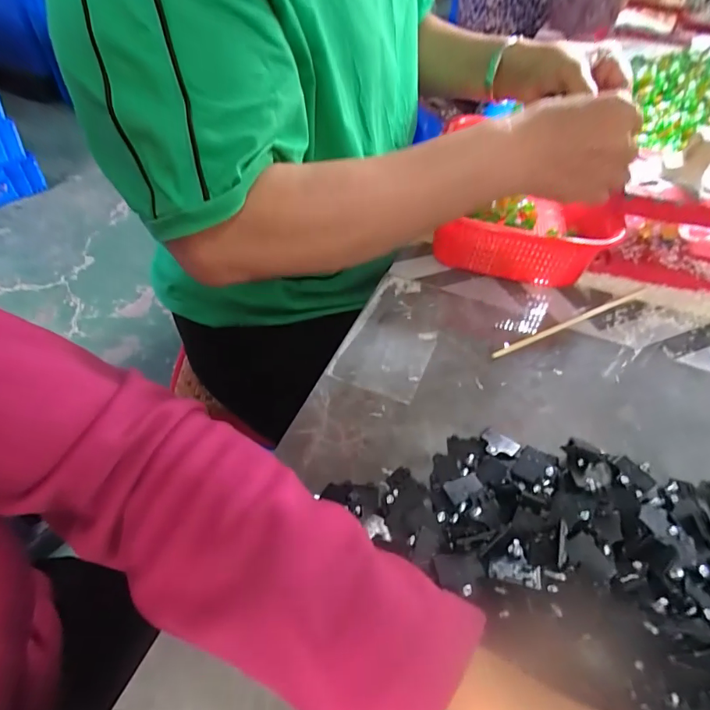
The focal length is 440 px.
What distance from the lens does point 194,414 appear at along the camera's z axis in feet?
0.776

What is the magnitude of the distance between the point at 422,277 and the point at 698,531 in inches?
10.90

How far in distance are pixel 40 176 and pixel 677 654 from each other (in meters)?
2.404

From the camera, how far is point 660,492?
0.912ft

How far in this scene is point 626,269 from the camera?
423mm

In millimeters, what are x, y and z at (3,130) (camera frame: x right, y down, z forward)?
(-1358, -867, 1686)

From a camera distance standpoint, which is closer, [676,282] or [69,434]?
[69,434]

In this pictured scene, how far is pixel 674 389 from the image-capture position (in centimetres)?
34.4

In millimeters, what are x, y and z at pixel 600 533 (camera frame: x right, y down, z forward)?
(136, 99, 243)

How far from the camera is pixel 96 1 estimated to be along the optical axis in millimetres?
210

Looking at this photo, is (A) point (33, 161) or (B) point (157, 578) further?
(A) point (33, 161)

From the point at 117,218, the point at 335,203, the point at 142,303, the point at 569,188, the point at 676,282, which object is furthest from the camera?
the point at 117,218

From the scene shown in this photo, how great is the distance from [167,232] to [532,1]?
3.744 ft

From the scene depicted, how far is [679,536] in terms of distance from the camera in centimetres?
25.3

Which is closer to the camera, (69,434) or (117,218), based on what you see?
(69,434)

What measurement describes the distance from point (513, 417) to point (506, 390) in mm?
23

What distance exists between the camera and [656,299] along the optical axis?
410mm

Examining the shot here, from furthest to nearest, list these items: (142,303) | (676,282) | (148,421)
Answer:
(142,303)
(676,282)
(148,421)

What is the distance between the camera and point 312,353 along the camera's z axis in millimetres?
444

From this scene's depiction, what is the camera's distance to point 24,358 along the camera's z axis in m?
0.191

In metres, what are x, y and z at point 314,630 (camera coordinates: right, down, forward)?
(-0.016, 0.106, 0.167)

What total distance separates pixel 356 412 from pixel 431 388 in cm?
6.1

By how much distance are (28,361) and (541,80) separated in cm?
45.6
